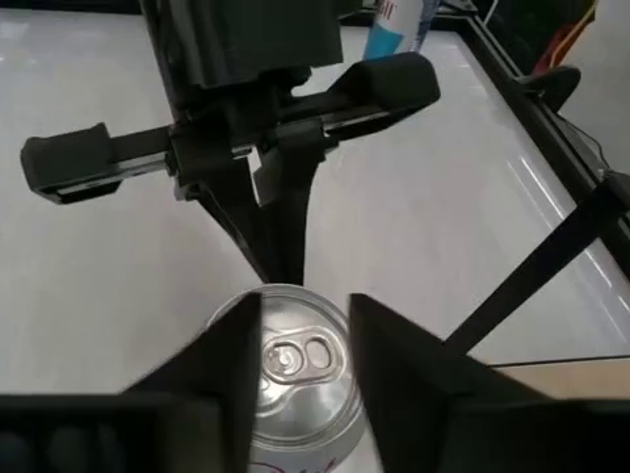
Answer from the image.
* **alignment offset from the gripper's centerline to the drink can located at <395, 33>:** right: 106 mm and up: 96 mm
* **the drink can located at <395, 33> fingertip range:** 364 mm
